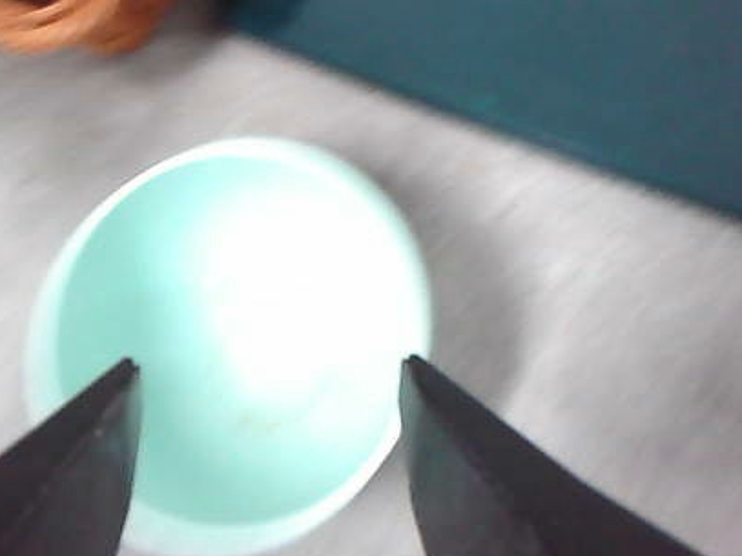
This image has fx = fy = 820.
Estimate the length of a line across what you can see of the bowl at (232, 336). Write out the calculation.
Actual size: about 11.6 cm
Opposite edges: (120, 190), (352, 497)
Apparent size = sqrt((352 - 120)^2 + (497 - 190)^2) = 385 px
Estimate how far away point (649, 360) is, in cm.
25.1
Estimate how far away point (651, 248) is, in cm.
26.2
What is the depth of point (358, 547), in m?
0.257
